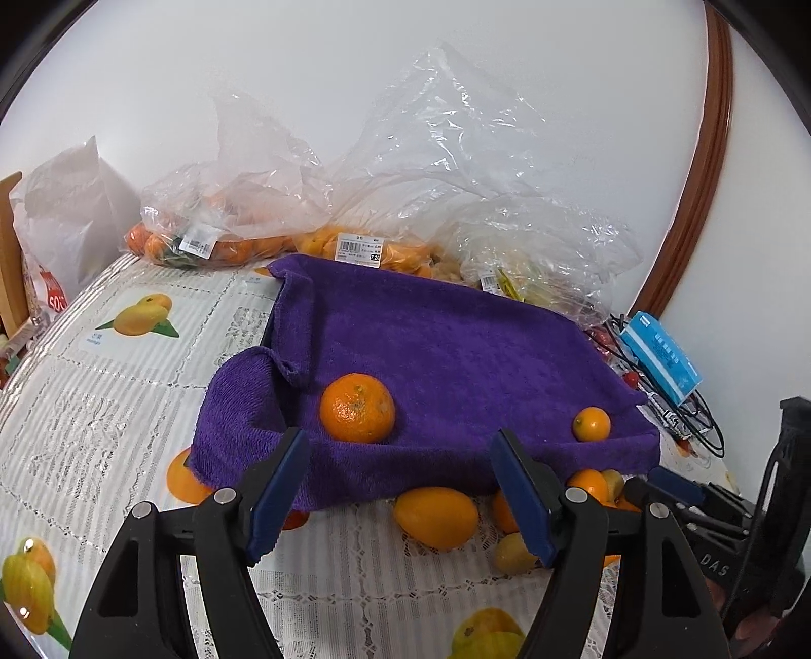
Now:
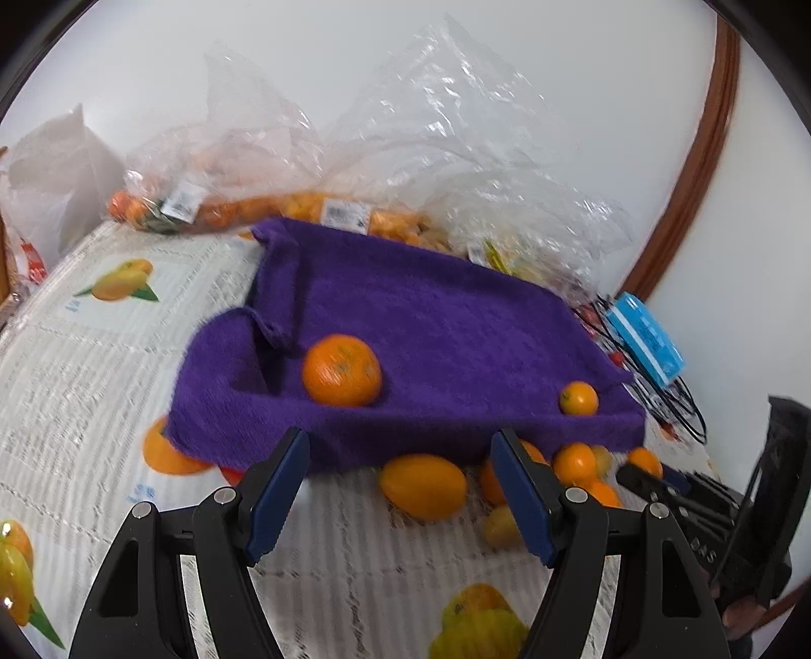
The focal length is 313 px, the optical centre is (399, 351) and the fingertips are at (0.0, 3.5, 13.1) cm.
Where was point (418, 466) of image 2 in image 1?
[430, 497]
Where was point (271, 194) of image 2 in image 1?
[284, 232]
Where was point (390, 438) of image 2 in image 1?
[404, 472]
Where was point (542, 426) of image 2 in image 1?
[555, 453]
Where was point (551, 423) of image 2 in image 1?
[565, 450]
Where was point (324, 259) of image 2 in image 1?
[339, 295]
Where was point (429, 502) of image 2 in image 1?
[441, 530]
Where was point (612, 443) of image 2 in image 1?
[625, 466]
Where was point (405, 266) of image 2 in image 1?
[418, 299]
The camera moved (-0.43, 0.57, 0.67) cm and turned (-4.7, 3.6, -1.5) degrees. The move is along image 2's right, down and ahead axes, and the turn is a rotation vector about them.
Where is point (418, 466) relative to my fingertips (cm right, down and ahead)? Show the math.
Match in image 1: (430, 497)
Lens distortion: too large to triangulate
Estimated depth ≈ 13.7 cm
Right of the camera ≈ 0.9 cm
Down from the camera ≈ 5.3 cm
From the fingertips = (right, down, depth) - fingertips = (0.9, 5.3, 13.7) - (0.0, 3.5, 13.1) = (0.9, 1.8, 0.6) cm
Between the fingers? no
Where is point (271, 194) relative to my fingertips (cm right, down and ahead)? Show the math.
Match in image 1: (284, 232)
Lens distortion: too large to triangulate
Estimated depth ≈ 22.2 cm
Right of the camera ≈ -10.6 cm
Down from the camera ≈ -13.2 cm
From the fingertips = (right, down, depth) - fingertips = (-10.6, -13.2, 22.2) - (0.0, 3.5, 13.1) = (-10.6, -16.7, 9.1) cm
Between the fingers? no
